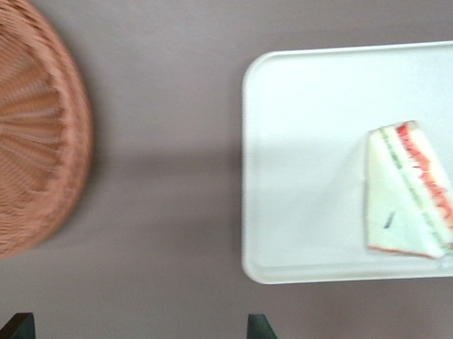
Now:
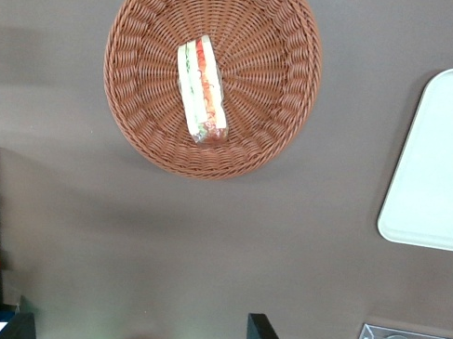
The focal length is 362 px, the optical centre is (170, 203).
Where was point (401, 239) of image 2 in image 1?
[280, 278]
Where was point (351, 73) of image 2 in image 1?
[146, 83]
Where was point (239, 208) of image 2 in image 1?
[70, 279]
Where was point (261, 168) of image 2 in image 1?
[78, 225]
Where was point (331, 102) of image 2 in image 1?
[135, 125]
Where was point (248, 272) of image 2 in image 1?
out of view
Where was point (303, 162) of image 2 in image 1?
[128, 207]
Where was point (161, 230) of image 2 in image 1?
out of view
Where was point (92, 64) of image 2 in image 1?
out of view
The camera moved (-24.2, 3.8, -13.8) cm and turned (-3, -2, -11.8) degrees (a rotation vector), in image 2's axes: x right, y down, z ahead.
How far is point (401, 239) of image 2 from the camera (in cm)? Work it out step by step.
Same point in image 1: (280, 278)
Lens distortion: small
With the camera's turn undone = (280, 278) rotated by (3, 2, 11.8) degrees = (277, 281)
Shift in x = 277 - 401 = -124 px
Pixels from centre = 277 - 170 = 107 px
Depth = (focal length × move right - pixels from centre × move ahead) / shift = (362 × (-24.2) - 107 × (-13.8)) / (-124) = (-8760.4 - (-1476.6)) / (-124) = -7283.8 / (-124) = 58.7 cm
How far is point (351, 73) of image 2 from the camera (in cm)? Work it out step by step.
Same point in image 1: (146, 83)
Lens distortion: small
With the camera's turn undone = (146, 83) rotated by (3, 2, 11.8) degrees = (186, 61)
Shift in x = 186 - 351 = -165 px
Pixels from centre = 186 - 170 = 16 px
Depth = (focal length × move right - pixels from centre × move ahead) / shift = (362 × (-24.2) - 16 × (-13.8)) / (-165) = (-8760.4 - (-220.8)) / (-165) = -8539.6 / (-165) = 51.8 cm
